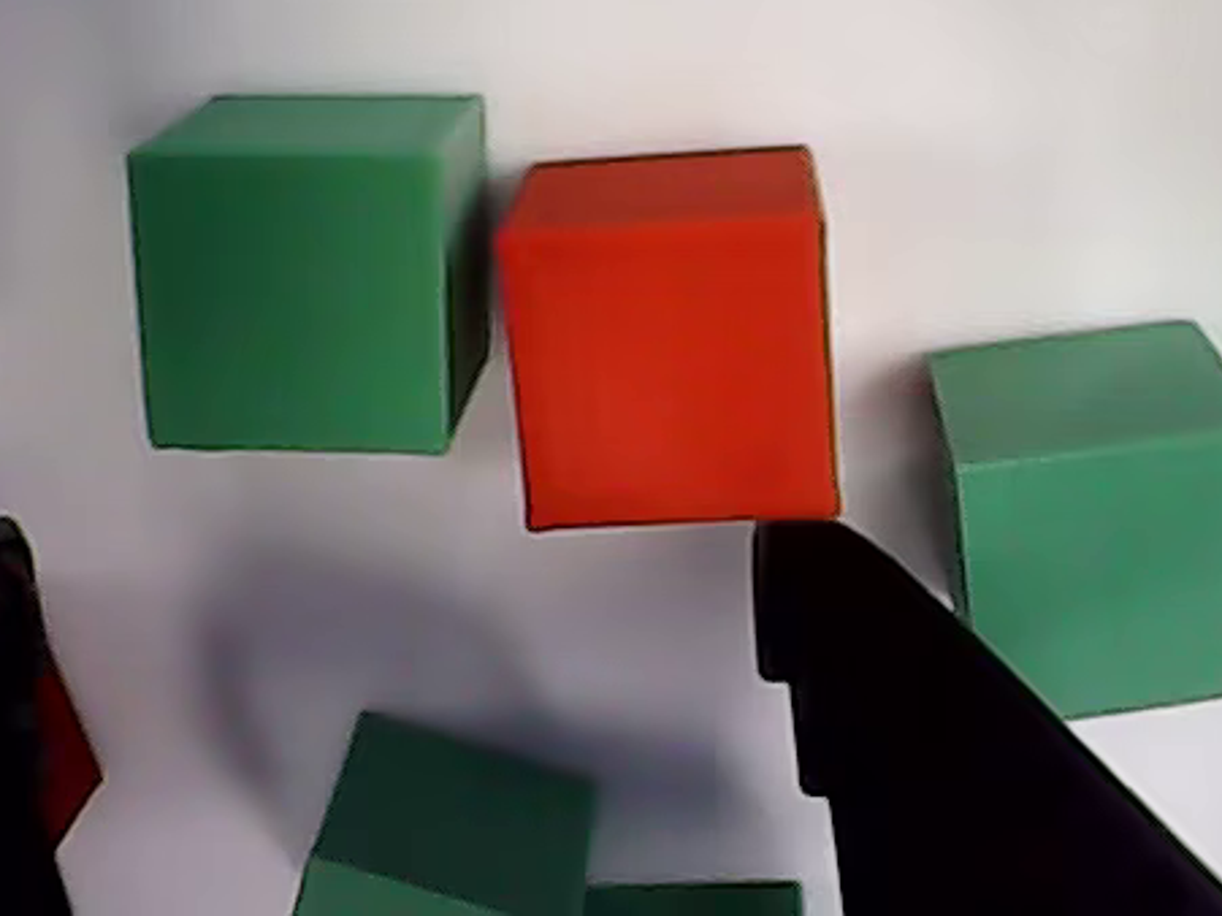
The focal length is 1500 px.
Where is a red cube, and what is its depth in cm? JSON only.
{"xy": [662, 277], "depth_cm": 9.5}
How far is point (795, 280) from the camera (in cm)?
9.4
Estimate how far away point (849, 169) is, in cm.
10.9
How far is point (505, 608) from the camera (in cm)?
11.9
